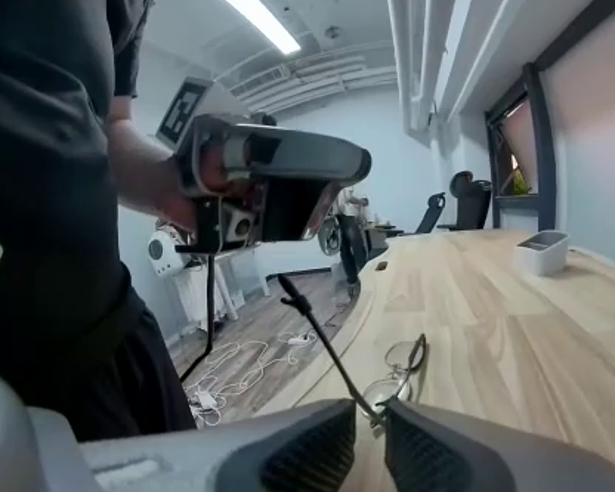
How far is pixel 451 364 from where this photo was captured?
191 mm

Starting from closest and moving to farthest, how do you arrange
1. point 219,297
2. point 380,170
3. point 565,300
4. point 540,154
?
point 565,300 < point 540,154 < point 219,297 < point 380,170

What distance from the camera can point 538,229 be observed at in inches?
36.87

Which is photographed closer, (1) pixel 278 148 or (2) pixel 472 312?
(1) pixel 278 148

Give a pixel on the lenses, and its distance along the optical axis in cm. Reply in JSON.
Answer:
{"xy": [404, 356], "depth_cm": 23.3}

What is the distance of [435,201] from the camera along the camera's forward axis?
2101mm

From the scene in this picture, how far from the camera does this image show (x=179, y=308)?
8.081ft

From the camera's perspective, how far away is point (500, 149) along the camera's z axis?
5.201 feet

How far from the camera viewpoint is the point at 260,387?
1.309 m

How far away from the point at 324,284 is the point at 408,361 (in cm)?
308.1

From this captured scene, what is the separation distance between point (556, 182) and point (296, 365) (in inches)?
84.30

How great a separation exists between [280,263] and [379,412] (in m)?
3.975

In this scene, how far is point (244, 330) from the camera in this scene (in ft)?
7.442

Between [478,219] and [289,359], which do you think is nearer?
[478,219]

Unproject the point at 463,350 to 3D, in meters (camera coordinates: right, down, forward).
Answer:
(0.186, 0.125, 0.205)

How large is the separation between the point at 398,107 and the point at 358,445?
369.8 centimetres

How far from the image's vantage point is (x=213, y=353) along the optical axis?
6.241 feet

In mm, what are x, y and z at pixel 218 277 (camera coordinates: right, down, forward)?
(-1011, 320, 2523)

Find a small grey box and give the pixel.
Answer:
[543,250]
